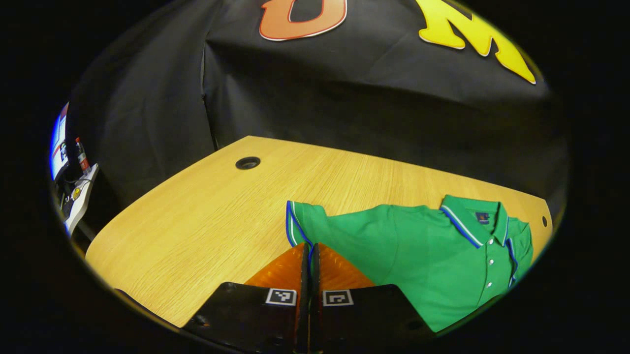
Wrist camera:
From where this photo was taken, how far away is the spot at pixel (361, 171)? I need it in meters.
0.281 m
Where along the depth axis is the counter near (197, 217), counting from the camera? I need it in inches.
7.1 in
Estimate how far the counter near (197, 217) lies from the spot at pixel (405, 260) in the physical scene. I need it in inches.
11.6 in
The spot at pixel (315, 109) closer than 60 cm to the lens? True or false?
true
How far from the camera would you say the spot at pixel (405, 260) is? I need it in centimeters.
14.7 cm
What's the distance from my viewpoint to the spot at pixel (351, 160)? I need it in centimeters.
31.3 cm
